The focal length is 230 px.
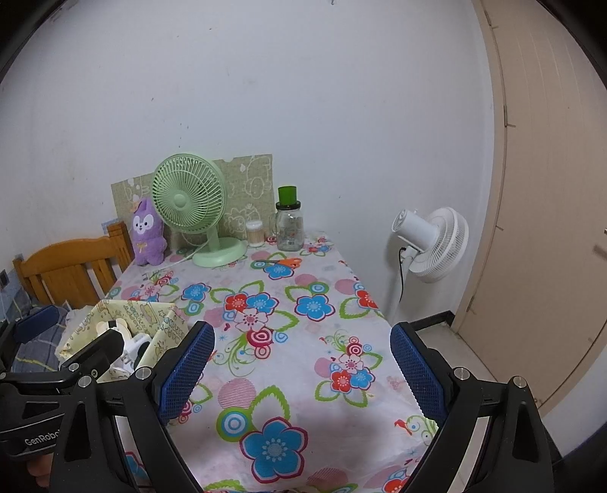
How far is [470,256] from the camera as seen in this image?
1052 mm

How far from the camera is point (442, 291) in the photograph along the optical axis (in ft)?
3.740

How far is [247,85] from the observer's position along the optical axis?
1.844 ft

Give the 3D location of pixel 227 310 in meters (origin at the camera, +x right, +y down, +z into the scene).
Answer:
(-0.154, 0.106, 0.464)

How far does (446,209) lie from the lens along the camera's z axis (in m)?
0.711

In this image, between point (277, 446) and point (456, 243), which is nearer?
point (277, 446)

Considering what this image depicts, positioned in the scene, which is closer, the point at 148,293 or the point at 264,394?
the point at 264,394

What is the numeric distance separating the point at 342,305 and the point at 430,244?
0.460m

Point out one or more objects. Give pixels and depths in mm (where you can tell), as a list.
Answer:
- box (167, 338): 289 mm
- white floor fan (433, 243): 713 mm
- door (550, 190)

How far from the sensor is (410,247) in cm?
76.4

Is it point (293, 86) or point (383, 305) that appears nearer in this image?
point (293, 86)

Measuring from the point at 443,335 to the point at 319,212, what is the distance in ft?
3.704

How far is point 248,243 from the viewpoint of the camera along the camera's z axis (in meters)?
0.743

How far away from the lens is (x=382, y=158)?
2.466 ft

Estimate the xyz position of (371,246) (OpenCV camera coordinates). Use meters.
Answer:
(0.281, -0.054, 0.912)

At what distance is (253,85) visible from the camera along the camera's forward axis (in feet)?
1.857

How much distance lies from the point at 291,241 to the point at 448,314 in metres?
1.217

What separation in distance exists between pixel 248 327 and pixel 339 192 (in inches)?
22.31
